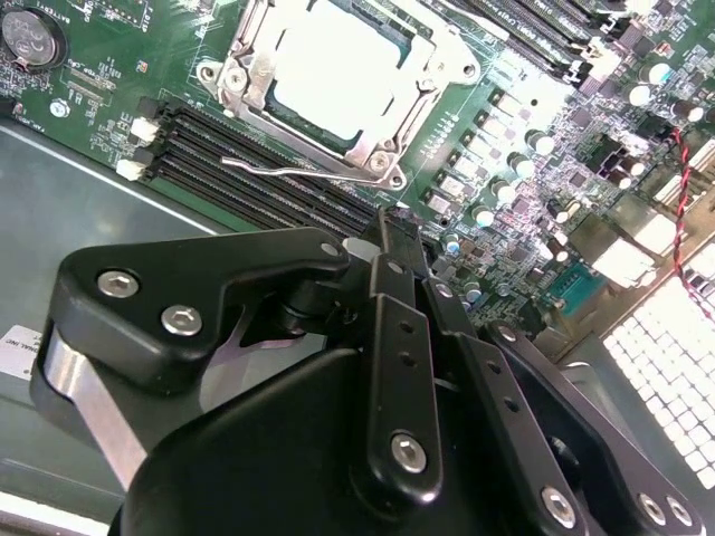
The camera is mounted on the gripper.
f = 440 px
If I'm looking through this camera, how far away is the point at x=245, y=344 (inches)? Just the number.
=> 4.0
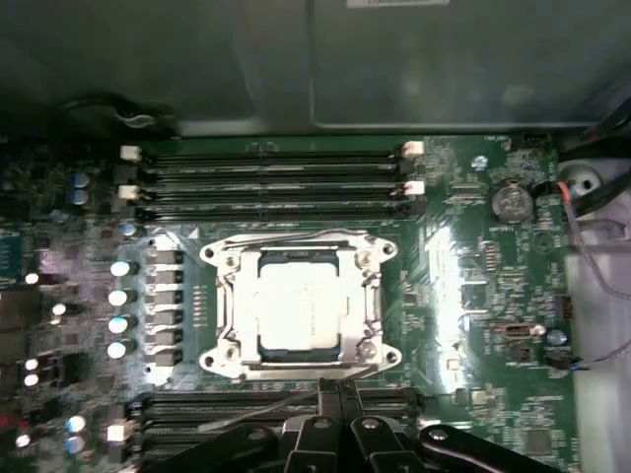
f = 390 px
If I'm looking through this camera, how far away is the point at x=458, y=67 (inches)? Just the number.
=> 6.0
